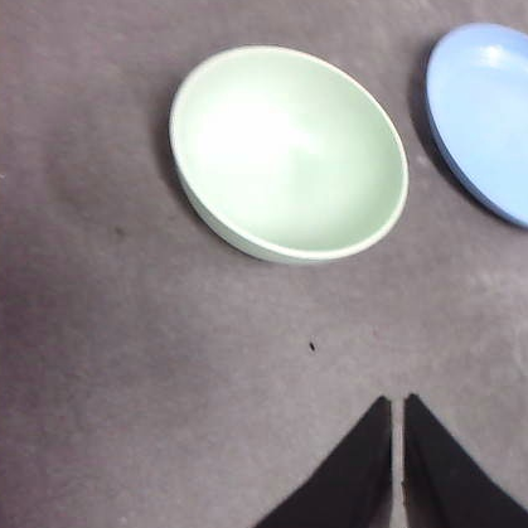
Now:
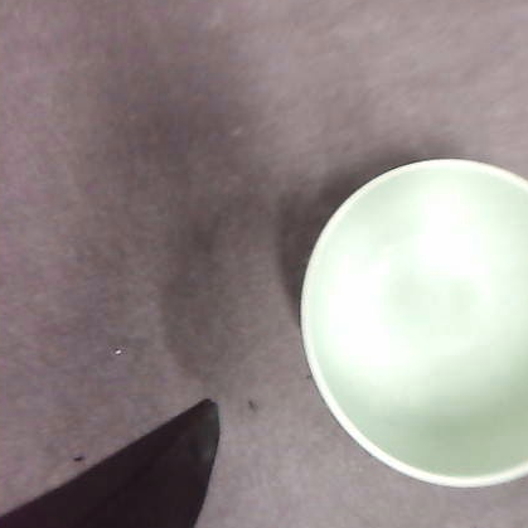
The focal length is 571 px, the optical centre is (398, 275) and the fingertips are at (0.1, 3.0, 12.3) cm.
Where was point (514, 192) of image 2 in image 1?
[341, 84]
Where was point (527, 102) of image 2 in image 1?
[355, 60]
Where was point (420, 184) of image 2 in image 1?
[272, 67]
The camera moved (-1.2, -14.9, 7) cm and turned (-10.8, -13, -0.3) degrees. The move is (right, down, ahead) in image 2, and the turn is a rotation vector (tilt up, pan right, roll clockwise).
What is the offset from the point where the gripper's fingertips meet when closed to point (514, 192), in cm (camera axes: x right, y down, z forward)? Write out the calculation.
In image 1: (341, 84)
Lens distortion: small
Corrected for the turn = (341, 84) rotated by (10.8, 13, 0.3) degrees = (474, -47)
Parallax in y = -47 - 192 = -239 px
Pixels from centre = -47 - 275 = -322 px
Depth = (focal length * move down - pixels from centre * move ahead) / parallax = (571 * (-14.9) - (-322) * 7) / (-239) = (-8507.9 - (-2254)) / (-239) = -6253.9 / (-239) = 26.2 cm
Right of the camera = (x - centre x) * depth / focal length = (514 - 398) * 26.2 / 571 = 5.3 cm
Down from the camera = (y - centre y) * depth / focal length = (192 - 275) * 26.2 / 571 = -3.8 cm
From the fingertips = (right, down, depth) - fingertips = (5.3, -3.8, 26.2) - (0.1, 3.0, 12.3) = (5.2, -6.8, 13.9) cm
Is that point where the fingertips would close? no
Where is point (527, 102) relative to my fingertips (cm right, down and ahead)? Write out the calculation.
In image 1: (355, 60)
Lens distortion: small
Corrected for the turn = (355, 60) rotated by (10.8, 13, 0.3) degrees = (489, -77)
Parallax in y = -77 - 102 = -179 px
Pixels from centre = -77 - 275 = -352 px
Depth = (focal length * move down - pixels from centre * move ahead) / parallax = (571 * (-14.9) - (-352) * 7) / (-179) = (-8507.9 - (-2464)) / (-179) = -6043.9 / (-179) = 33.8 cm
Right of the camera = (x - centre x) * depth / focal length = (527 - 398) * 33.8 / 571 = 7.6 cm
Down from the camera = (y - centre y) * depth / focal length = (102 - 275) * 33.8 / 571 = -10.2 cm
From the fingertips = (right, down, depth) - fingertips = (7.6, -10.2, 33.8) - (0.1, 3.0, 12.3) = (7.5, -13.2, 21.5) cm
Is that point where the fingertips would close? no
